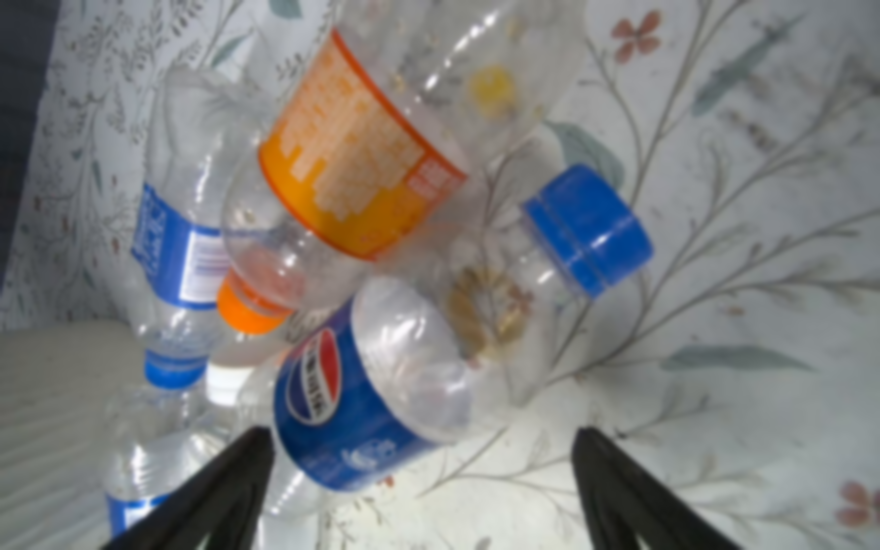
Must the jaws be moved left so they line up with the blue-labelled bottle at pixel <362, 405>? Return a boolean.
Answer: True
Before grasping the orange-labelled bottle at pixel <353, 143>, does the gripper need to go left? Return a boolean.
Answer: True
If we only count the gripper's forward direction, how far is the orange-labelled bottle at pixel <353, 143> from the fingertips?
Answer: The orange-labelled bottle at pixel <353, 143>: 20 mm.
